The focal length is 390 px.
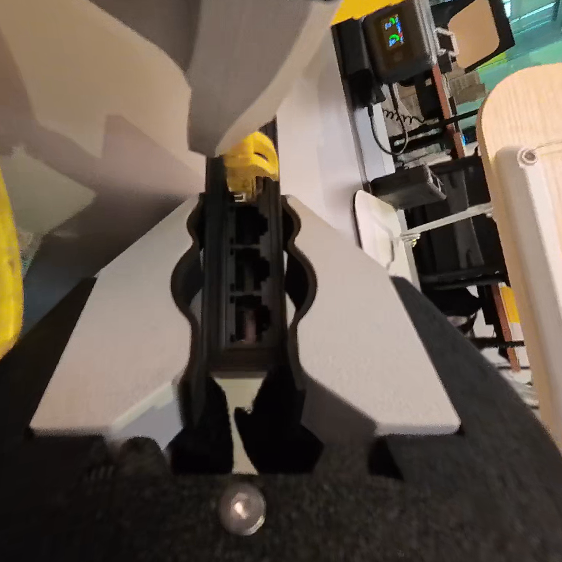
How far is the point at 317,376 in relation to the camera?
74 mm

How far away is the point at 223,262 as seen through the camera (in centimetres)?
10.9

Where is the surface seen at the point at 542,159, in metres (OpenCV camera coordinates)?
(0.192, -0.093, 0.298)

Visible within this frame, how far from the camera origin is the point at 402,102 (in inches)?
126.66

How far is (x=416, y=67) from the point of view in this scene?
0.417m

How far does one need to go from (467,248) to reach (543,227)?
1510mm

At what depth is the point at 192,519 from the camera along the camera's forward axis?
0.169 ft

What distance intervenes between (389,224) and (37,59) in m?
0.402

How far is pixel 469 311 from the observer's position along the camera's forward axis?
90.15 inches

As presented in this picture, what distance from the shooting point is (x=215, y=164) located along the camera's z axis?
0.124 meters

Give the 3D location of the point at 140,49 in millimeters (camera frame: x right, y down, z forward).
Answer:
(-59, -99, 152)

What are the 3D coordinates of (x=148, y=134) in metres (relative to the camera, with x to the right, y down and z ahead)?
(-0.054, -0.060, 0.150)

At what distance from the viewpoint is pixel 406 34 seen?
1.314ft

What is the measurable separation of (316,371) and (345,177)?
12.47 inches

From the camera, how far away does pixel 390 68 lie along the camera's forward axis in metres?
0.416

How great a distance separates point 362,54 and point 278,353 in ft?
1.351
